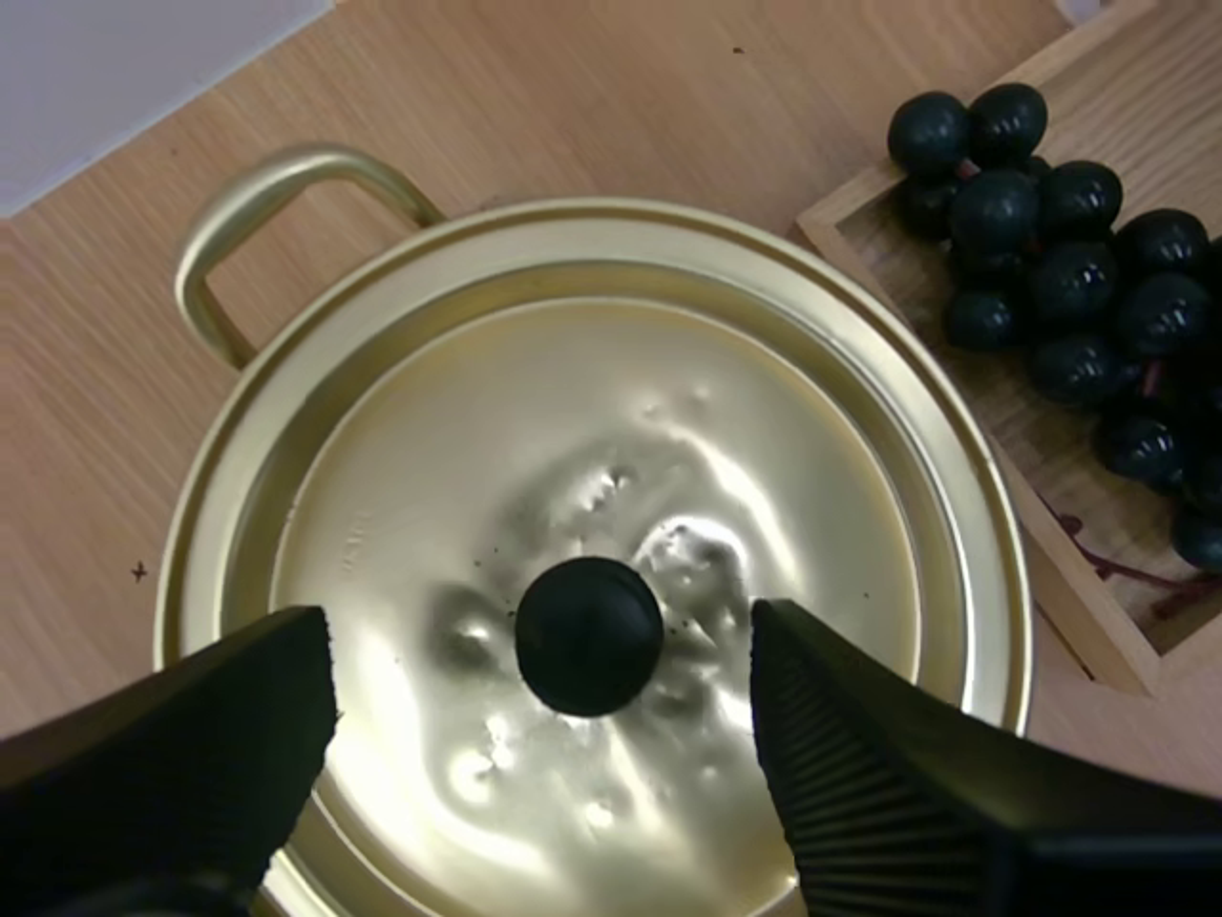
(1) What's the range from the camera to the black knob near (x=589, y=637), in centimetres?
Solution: approximately 12 centimetres
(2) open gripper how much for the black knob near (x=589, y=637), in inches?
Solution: approximately 1 inch
